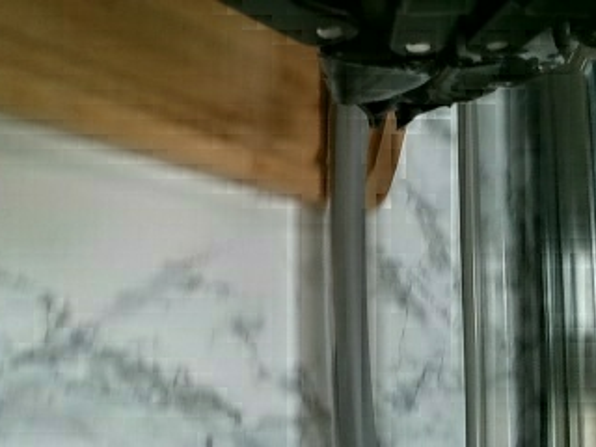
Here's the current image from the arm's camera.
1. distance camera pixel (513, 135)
approx. 38.8 cm
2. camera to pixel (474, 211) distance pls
approx. 36.6 cm
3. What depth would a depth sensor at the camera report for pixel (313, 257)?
approx. 28.0 cm
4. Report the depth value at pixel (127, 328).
approx. 22.0 cm
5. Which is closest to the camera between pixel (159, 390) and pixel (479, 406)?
pixel (159, 390)
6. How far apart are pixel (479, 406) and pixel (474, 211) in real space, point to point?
approx. 12.0 cm
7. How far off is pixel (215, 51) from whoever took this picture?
approx. 23.1 cm
